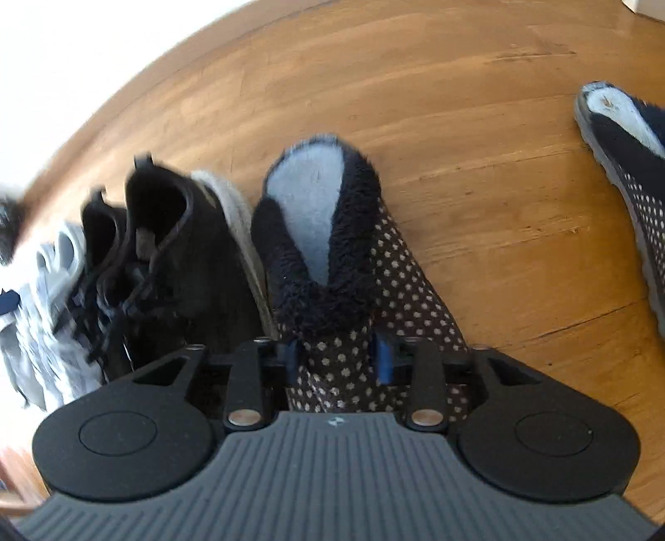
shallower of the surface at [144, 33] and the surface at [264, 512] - the surface at [264, 512]
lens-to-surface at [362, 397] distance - 10.9 cm
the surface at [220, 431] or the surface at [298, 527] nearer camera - the surface at [298, 527]
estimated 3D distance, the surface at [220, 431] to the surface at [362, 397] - 6.6 cm
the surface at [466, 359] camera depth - 8.6 cm
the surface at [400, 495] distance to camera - 3.8 cm
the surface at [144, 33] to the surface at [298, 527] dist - 51.9 cm
